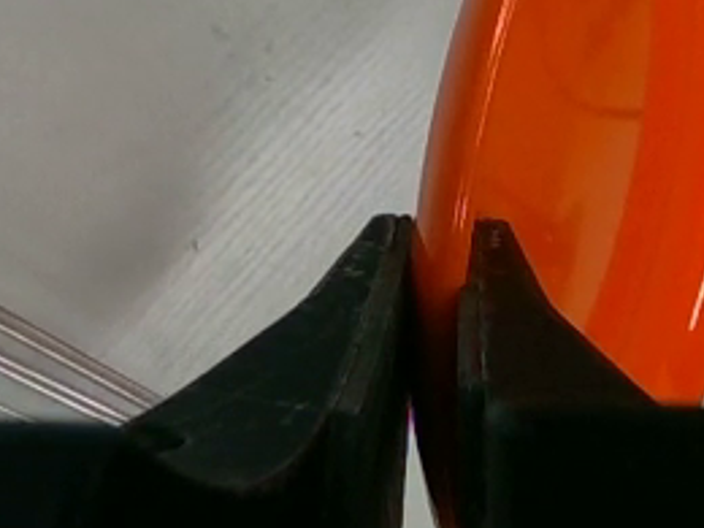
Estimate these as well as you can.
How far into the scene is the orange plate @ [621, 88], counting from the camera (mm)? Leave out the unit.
192

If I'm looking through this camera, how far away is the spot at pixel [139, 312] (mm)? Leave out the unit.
375

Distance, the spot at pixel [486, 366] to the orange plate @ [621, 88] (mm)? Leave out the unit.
115

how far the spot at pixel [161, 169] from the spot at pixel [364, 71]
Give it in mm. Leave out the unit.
86

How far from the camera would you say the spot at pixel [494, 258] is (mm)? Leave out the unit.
125

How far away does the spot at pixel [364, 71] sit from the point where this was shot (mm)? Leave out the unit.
404

